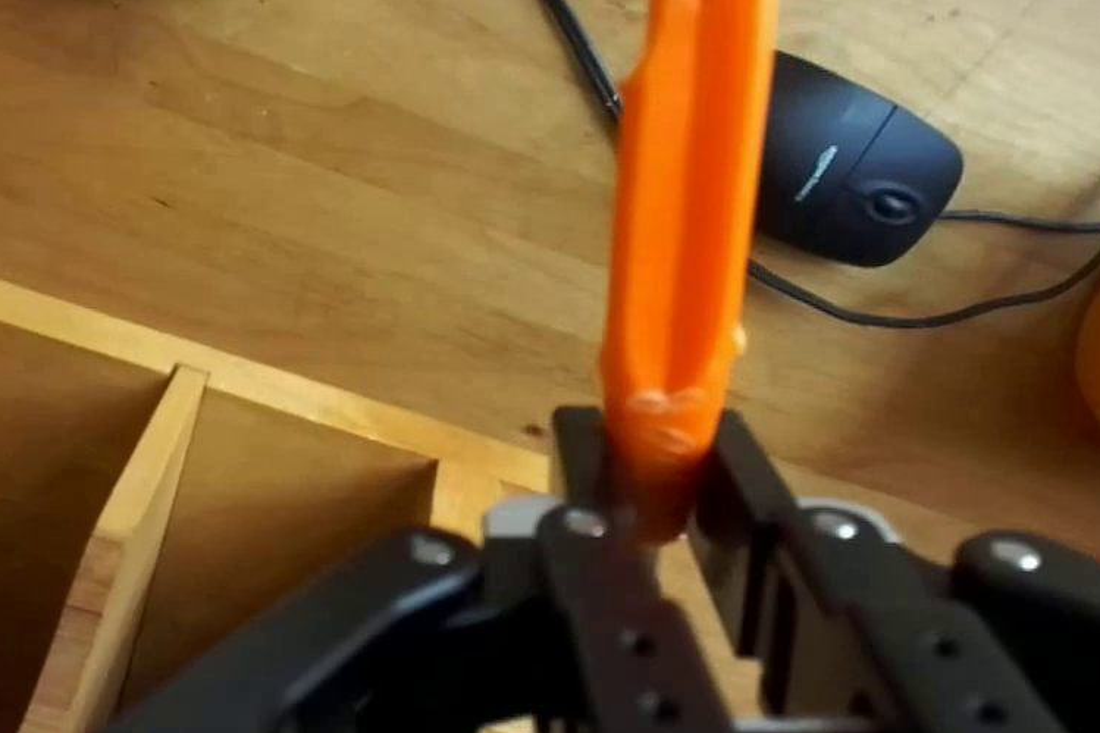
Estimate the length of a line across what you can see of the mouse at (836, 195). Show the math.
Real span ≈ 6.0 cm
Opposite edges: (812, 255), (878, 96)
Span in the image = √((878 − 812)² + (255 − 96)²) = 172 px
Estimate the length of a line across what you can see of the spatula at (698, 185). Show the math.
Real span ≈ 1.7 cm
Opposite edges: (618, 176), (755, 193)
Span in the image = √((755 − 618)² + (193 − 176)²) = 138 px
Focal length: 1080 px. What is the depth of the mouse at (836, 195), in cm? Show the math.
Depth = focal length × real span / span in the image = 1080 × 6.0 / 172 = 37.7 cm
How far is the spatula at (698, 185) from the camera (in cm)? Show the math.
Depth = focal length × real span / span in the image = 1080 × 1.7 / 138 = 13.3 cm
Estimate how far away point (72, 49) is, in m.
0.399
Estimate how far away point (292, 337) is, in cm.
45.7
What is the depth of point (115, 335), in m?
0.280
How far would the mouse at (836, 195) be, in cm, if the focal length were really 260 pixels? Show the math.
Depth = focal length × real span / span in the image = 260 × 6.0 / 172 = 9.1 cm
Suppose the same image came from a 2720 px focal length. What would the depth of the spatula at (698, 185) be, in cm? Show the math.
Depth = focal length × real span / span in the image = 2720 × 1.7 / 138 = 33.5 cm
